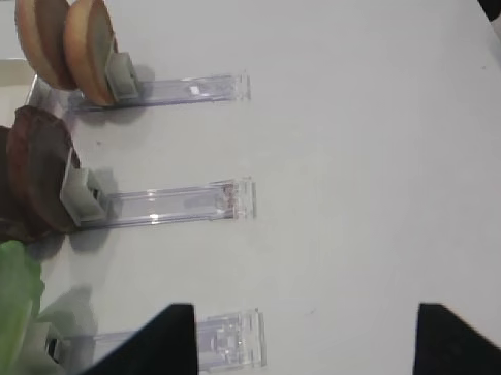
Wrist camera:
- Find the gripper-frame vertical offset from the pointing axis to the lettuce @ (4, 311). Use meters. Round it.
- Down 0.08m
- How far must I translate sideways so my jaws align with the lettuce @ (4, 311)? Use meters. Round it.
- Left 0.17m
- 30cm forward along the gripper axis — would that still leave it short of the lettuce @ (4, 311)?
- No
